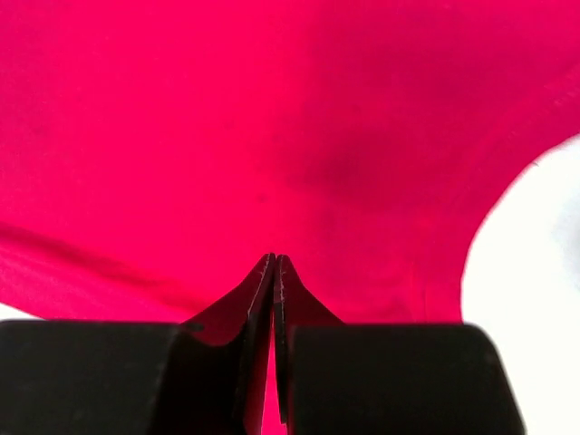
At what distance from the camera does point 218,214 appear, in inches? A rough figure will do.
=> The depth is 9 inches.
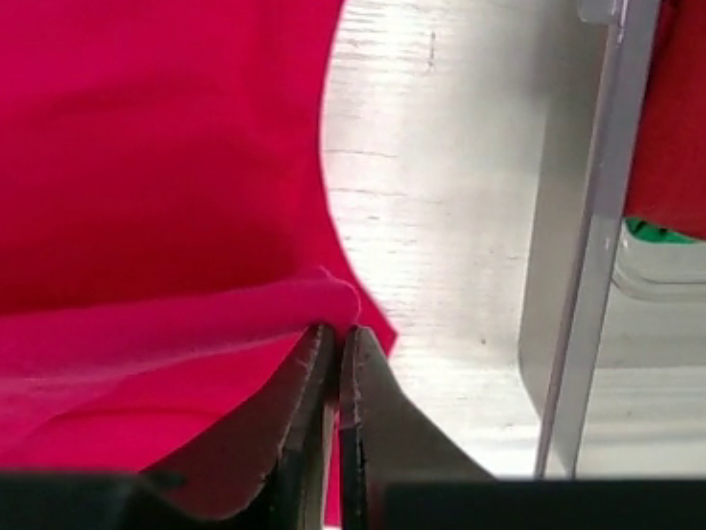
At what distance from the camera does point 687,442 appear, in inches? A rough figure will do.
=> The depth is 13 inches.
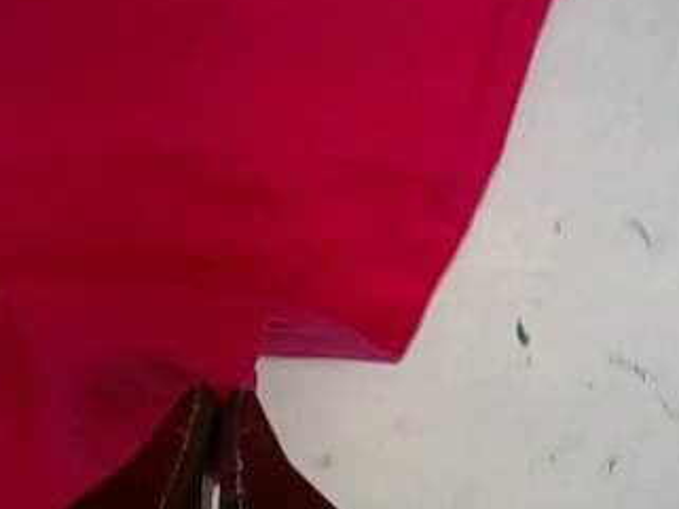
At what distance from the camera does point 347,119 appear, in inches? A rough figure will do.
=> The depth is 9 inches.
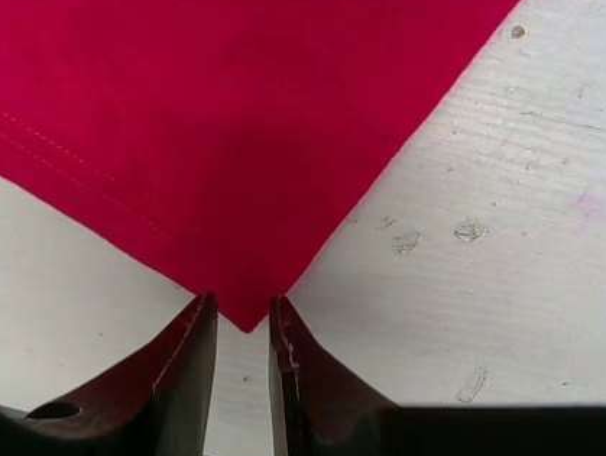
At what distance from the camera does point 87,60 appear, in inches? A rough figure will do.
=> The depth is 5 inches.
